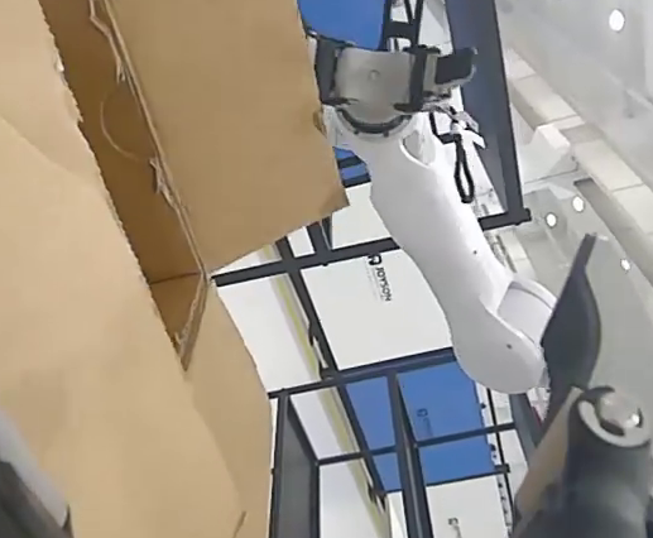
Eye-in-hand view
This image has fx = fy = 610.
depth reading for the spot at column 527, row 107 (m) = 6.4
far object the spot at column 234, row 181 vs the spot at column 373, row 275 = spot at column 373, row 275
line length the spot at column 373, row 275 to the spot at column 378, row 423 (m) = 0.9
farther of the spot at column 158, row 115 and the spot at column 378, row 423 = spot at column 378, row 423
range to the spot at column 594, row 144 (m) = 6.2
